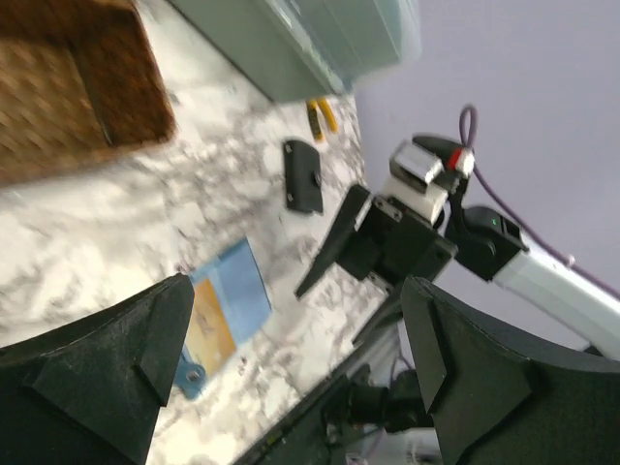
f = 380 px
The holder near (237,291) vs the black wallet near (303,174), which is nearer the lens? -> The holder
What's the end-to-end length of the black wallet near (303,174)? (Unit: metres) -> ~0.110 m
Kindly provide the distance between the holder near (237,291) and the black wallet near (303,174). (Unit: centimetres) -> ~21.2 cm
